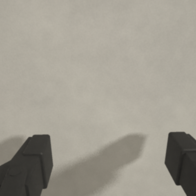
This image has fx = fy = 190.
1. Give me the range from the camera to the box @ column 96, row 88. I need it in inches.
4.1
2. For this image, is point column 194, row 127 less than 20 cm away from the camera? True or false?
true
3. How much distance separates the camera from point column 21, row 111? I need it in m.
0.112
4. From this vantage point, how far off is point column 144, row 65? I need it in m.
0.099
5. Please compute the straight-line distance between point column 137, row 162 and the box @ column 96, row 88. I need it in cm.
6.2
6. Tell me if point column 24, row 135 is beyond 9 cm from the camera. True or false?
true
